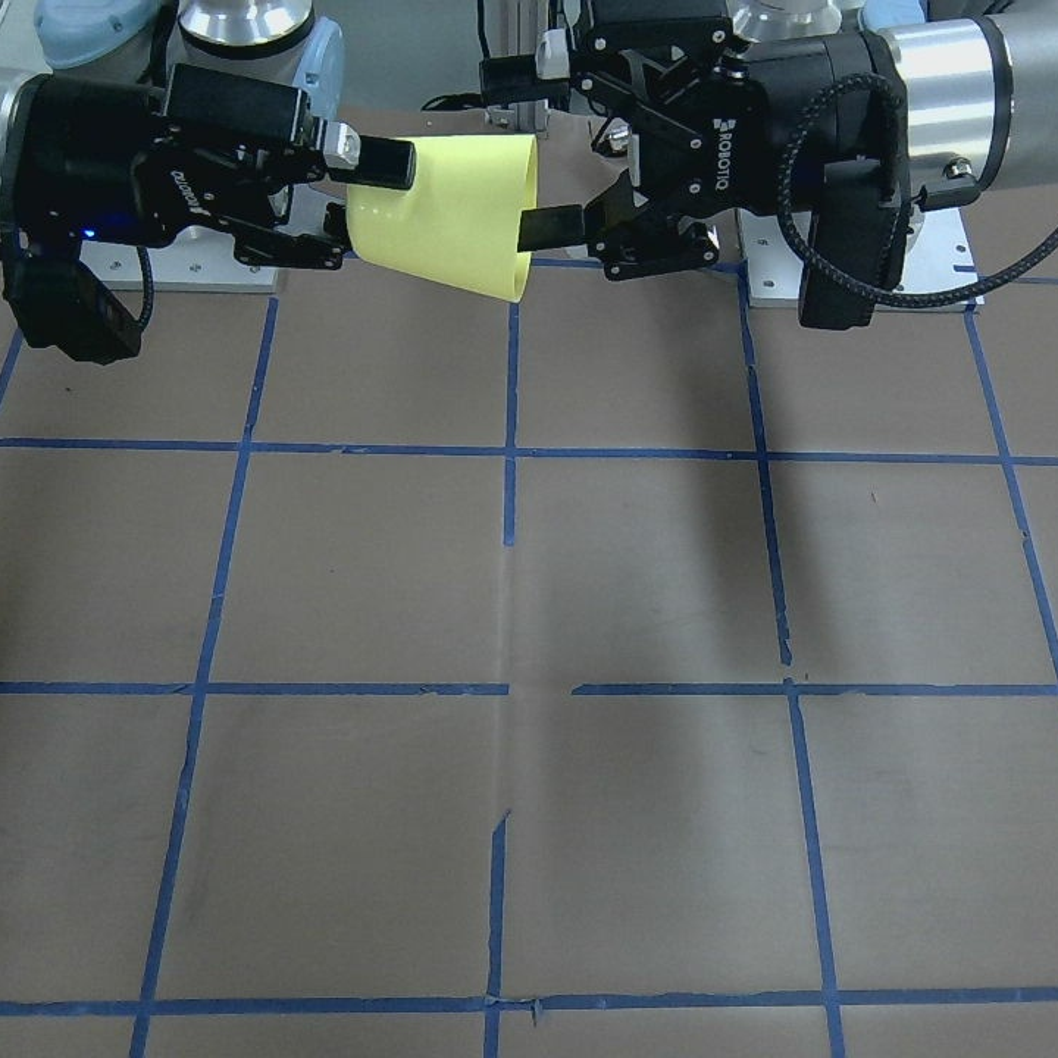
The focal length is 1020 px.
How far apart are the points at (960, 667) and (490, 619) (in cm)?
40.5
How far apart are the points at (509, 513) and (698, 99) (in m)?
0.537
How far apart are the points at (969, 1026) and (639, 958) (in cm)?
24.2
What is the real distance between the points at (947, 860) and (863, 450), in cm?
38.6
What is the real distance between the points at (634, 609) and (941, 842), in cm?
31.0
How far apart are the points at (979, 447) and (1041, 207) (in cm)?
36.3
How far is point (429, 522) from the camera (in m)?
0.931
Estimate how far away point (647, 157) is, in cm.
46.6
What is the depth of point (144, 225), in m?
0.487
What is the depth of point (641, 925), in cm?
76.4
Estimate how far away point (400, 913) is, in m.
0.763
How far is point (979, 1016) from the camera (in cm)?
74.3
